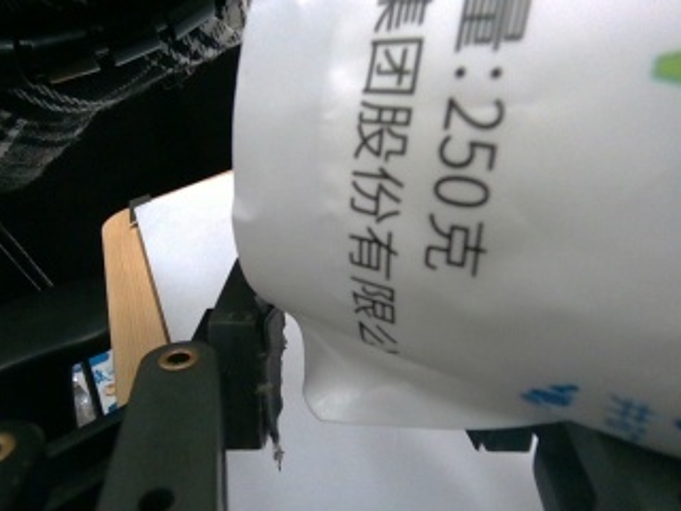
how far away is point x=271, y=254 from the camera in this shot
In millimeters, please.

About 72 mm

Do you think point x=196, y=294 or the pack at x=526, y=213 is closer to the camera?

The pack at x=526, y=213

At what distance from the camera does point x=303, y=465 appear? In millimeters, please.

About 181 mm

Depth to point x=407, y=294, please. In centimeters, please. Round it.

About 6 cm

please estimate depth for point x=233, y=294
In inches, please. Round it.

About 3 in

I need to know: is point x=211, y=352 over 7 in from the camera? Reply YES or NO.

NO

